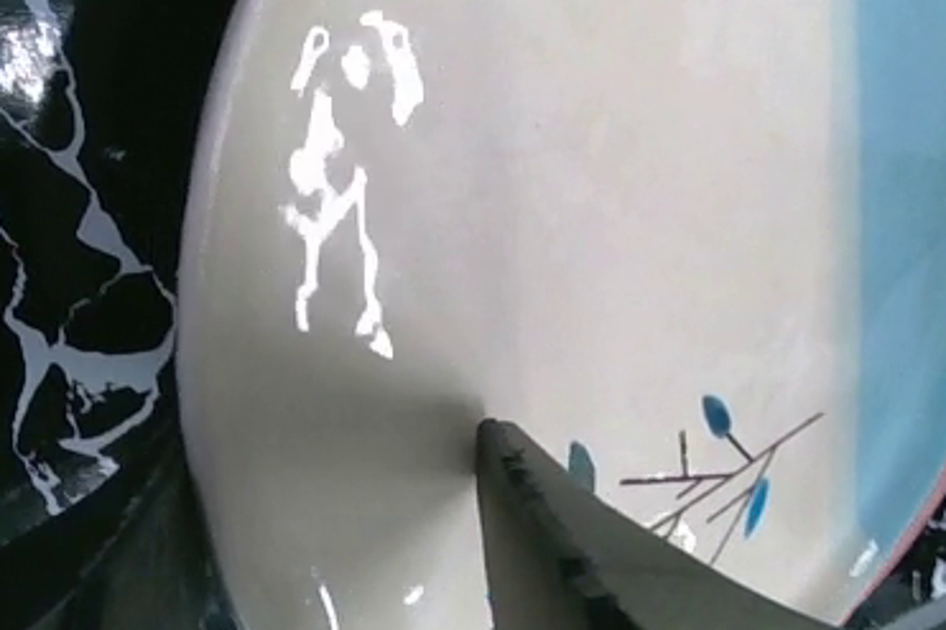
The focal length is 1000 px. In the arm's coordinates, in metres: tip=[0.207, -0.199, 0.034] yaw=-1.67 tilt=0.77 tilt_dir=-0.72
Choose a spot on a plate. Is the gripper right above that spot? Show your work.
Plate: pixel (654, 24)
Going straight down, the gripper lands at: (353, 449)
Error right in the image ≈ 0.057 m
Error up in the image ≈ 0.063 m
Image right, in the arm's axes = (cos(yaw), sin(yaw)) = (cos(-1.67), sin(-1.67)) = (-0.099, -0.995)
Image up, in the arm's axes = (-sin(yaw), cos(yaw)) = (0.995, -0.099)
Move = error right * image right + error up * image up = 0.057 * (-0.099, -0.995) + 0.063 * (0.995, -0.099) = (0.057, -0.063) m
Goal = tip + move = (0.207, -0.199) + (0.057, -0.063) = (0.264, -0.262) m
Length of the move = sqrt(0.057^2 + (-0.063)^2) = 0.085 m
Lined up (within 0.02 m)? 0.085 >= 0.02, so no
